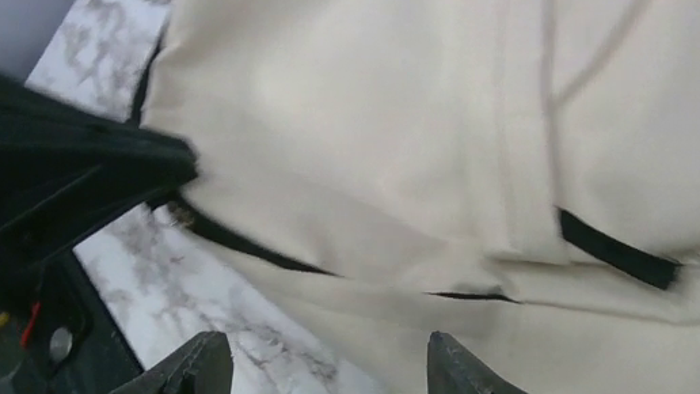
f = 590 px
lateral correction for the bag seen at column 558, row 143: right
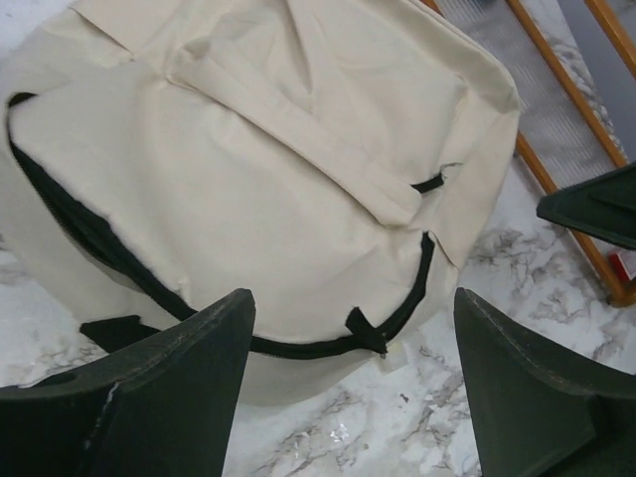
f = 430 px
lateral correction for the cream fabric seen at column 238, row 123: left
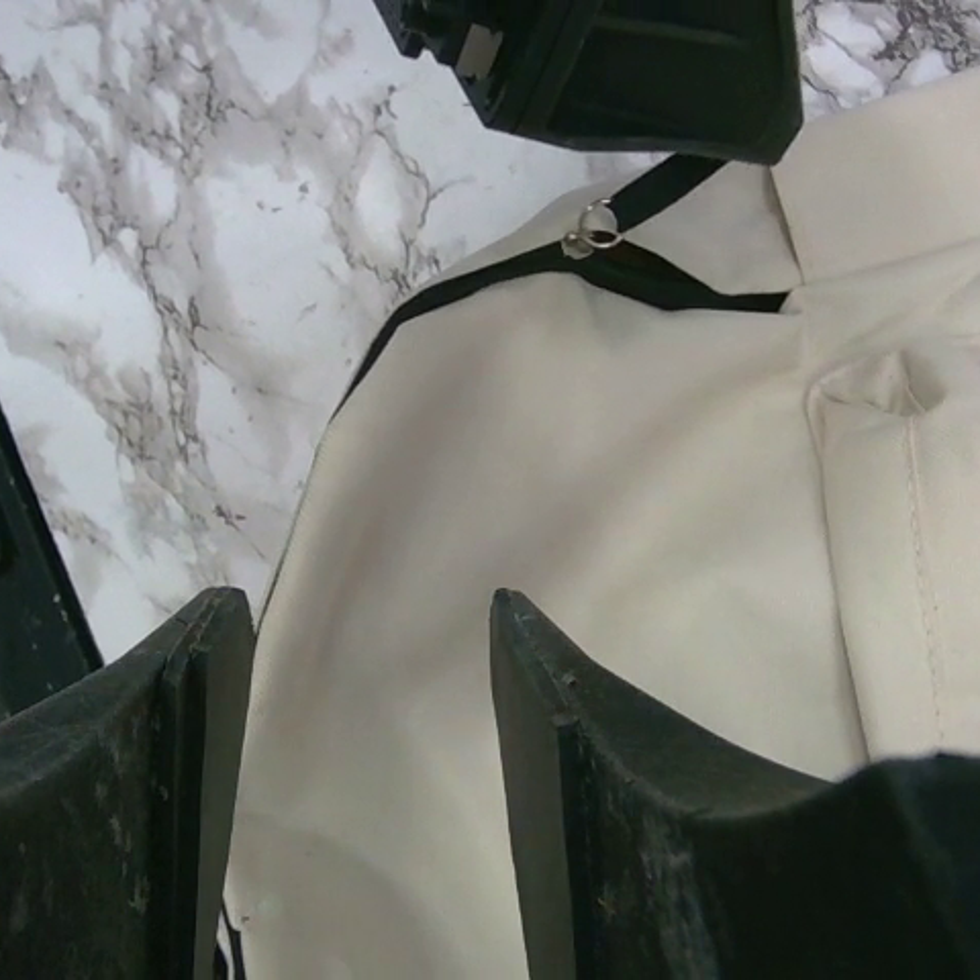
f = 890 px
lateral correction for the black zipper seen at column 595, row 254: right
